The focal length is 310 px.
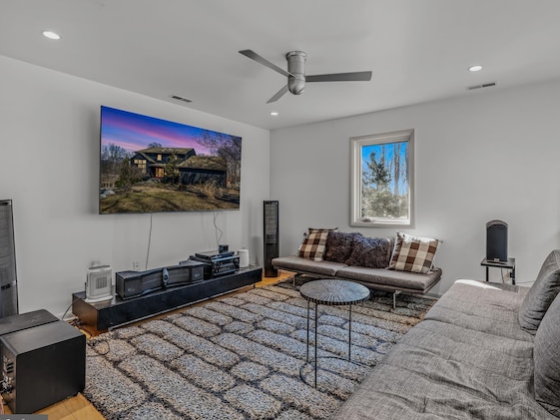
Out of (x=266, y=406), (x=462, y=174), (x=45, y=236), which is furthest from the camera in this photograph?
(x=462, y=174)

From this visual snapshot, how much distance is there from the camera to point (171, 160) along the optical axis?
12.8 feet

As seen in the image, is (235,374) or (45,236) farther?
(45,236)

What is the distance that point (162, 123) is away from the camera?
3765 millimetres

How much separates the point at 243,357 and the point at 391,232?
275 cm

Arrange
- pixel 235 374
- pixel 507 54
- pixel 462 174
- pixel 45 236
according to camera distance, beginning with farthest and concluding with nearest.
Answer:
pixel 462 174 → pixel 45 236 → pixel 507 54 → pixel 235 374

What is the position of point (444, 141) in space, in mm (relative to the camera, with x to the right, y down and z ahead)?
(2060, -864, 3828)

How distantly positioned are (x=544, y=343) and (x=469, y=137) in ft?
9.73

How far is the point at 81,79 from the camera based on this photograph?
3.29 metres

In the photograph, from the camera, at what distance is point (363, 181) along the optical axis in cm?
464

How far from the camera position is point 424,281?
3.29 meters

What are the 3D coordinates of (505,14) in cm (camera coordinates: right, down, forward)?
(152, -131, 202)

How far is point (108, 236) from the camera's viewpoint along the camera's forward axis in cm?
359

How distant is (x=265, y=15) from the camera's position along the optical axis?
210 centimetres

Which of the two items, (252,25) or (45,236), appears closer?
(252,25)

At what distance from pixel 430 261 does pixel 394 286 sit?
60 cm

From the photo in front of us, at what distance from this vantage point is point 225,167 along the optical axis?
454 centimetres

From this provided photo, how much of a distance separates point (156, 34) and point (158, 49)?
25cm

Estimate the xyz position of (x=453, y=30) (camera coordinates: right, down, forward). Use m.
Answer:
(1.28, -1.33, 2.23)

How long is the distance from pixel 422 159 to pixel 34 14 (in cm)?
405

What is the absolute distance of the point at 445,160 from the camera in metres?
3.84

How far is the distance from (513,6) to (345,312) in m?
2.91

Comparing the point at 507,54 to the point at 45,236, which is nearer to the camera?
the point at 507,54
